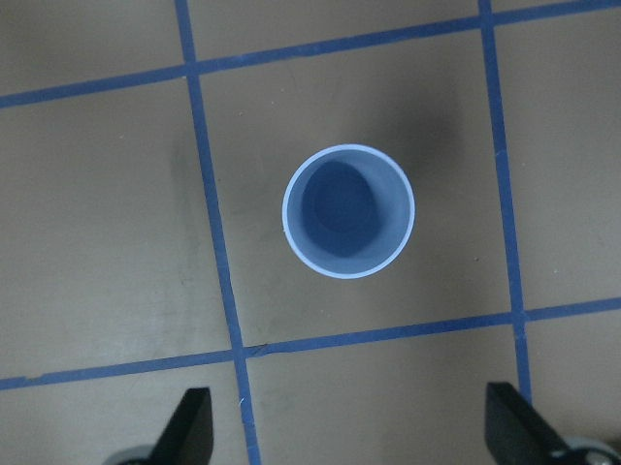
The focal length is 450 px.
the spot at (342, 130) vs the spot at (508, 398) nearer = the spot at (508, 398)
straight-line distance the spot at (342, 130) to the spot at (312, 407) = 23.6 cm
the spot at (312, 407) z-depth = 38.9 cm
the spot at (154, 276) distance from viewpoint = 38.2 cm
